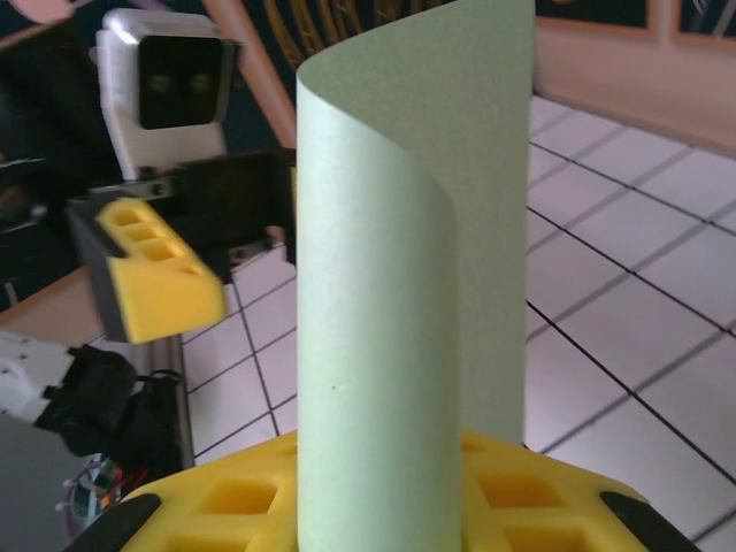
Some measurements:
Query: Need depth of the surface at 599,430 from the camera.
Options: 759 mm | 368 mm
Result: 368 mm
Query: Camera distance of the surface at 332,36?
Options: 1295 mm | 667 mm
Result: 667 mm
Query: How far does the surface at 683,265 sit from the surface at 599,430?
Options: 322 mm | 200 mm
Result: 200 mm
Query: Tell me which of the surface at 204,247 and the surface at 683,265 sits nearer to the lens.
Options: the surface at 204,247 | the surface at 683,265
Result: the surface at 204,247
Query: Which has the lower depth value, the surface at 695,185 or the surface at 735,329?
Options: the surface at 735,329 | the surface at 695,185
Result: the surface at 735,329
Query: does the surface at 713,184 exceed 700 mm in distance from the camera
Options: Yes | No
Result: No
